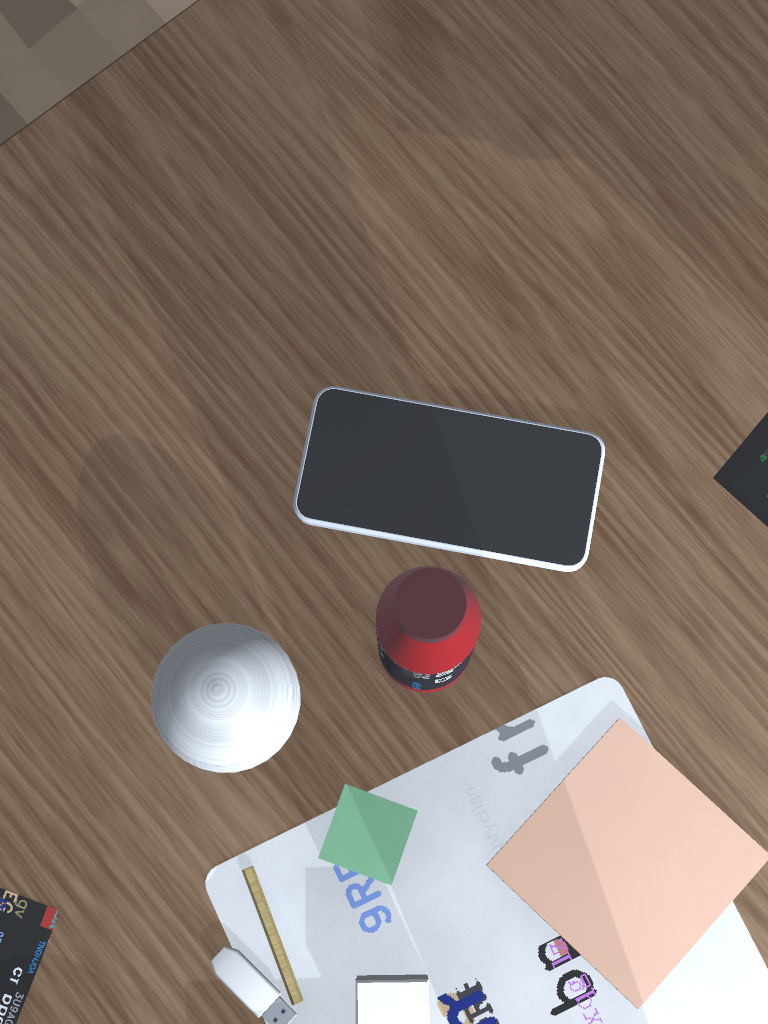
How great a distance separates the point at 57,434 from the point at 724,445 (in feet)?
1.127

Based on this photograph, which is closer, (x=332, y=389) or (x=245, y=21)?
(x=332, y=389)

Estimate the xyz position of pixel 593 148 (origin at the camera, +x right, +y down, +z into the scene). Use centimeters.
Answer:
(11.2, -19.5, 84.7)

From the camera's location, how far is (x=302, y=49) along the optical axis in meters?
0.860

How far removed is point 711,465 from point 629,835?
19.2 centimetres

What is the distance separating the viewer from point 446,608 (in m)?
0.656

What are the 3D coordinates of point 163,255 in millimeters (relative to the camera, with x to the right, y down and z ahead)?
(-117, -136, 835)

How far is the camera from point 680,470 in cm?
80.8

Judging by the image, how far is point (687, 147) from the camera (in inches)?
33.32

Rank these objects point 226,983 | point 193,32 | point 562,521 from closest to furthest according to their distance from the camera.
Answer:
point 226,983 → point 562,521 → point 193,32

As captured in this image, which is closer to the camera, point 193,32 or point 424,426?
point 424,426

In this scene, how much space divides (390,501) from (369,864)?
0.181 metres

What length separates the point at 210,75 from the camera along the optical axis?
0.857 meters

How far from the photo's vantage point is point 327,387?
81.2 cm

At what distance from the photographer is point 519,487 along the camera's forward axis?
2.620 feet

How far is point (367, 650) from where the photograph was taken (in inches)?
31.09

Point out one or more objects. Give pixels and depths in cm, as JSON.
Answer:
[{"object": "plug", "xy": [251, 986], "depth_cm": 74.6}, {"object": "bottle", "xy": [427, 628], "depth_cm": 65.5}]
